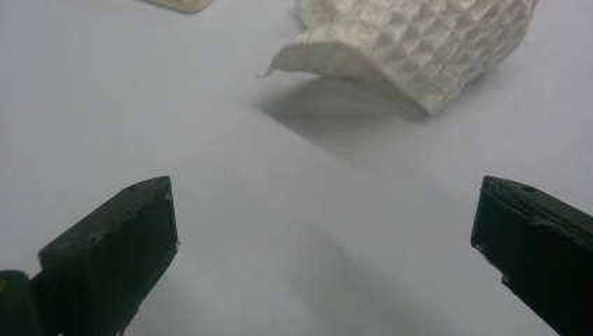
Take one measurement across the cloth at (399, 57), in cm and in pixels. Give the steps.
Real size ~ 13.8 cm
Opposite edges: (274, 57), (506, 57)
Apparent size = 506 - 274 = 232 px
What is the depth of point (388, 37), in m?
0.144
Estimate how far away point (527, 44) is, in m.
0.220
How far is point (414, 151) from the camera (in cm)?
17.2
